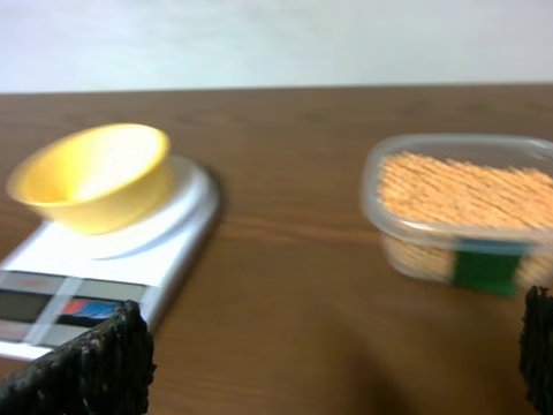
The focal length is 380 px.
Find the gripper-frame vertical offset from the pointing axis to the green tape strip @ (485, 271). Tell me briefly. Shift 3.2 in down.
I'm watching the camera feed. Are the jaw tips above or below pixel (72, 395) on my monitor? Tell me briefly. In the picture, the jaw tips are above pixel (72, 395).
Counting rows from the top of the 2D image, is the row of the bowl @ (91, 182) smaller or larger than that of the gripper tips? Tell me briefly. The row number is smaller for the bowl @ (91, 182).
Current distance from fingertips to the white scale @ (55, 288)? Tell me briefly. Distance from the fingertips to the white scale: 11.7 in.
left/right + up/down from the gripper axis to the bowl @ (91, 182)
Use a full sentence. It's 9.1 in left and 2.3 in down in the gripper's frame.
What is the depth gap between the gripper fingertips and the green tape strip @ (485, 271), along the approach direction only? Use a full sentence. The green tape strip @ (485, 271) lies ahead of the gripper tips, along the gripper axis, by 5.9 in.
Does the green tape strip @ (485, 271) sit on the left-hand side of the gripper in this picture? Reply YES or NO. NO
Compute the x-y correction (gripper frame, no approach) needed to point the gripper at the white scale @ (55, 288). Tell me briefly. Move the gripper 8.6 in left and 4.4 in down.
